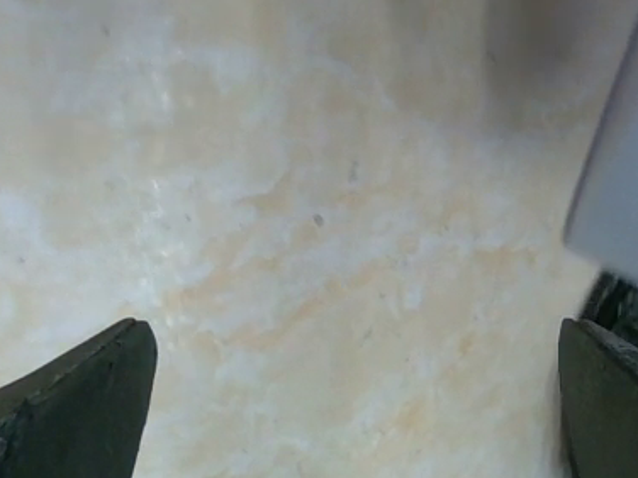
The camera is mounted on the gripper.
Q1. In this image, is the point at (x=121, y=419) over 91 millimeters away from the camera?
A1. yes

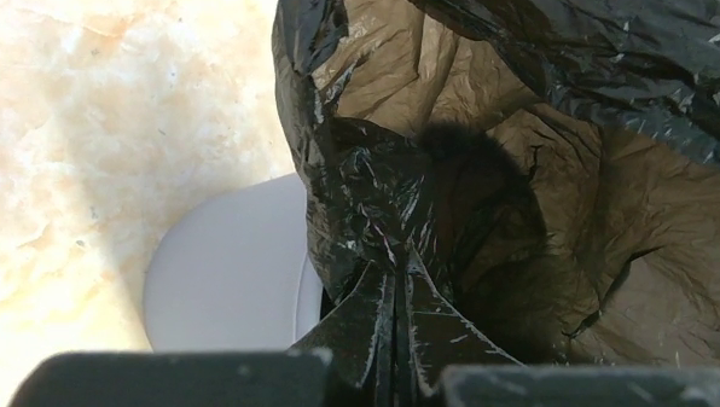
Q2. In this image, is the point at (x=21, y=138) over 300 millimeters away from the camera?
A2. yes

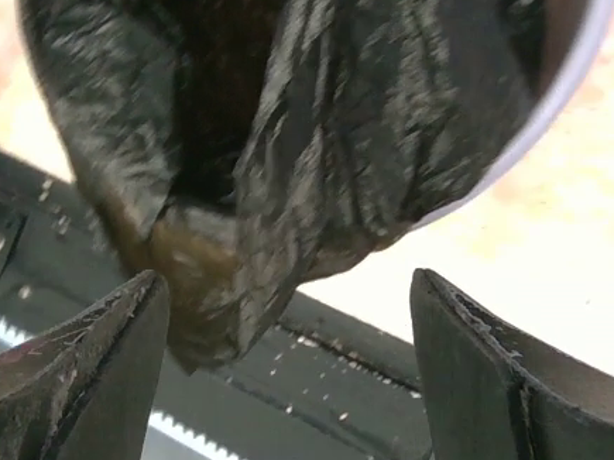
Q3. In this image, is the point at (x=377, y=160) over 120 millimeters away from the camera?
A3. yes

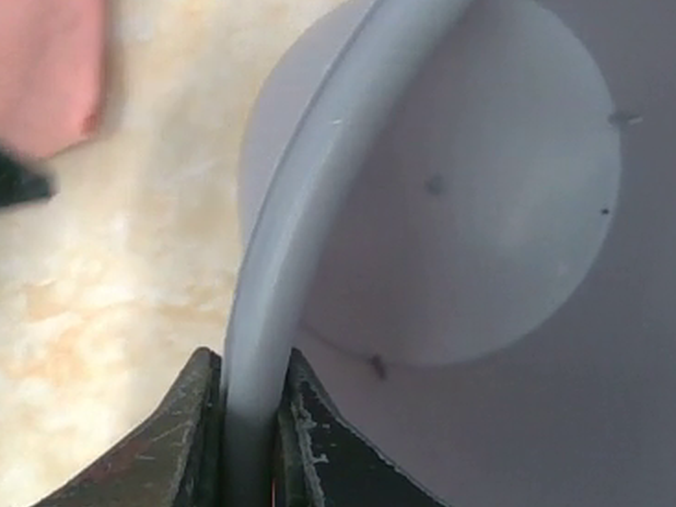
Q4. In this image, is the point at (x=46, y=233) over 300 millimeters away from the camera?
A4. yes

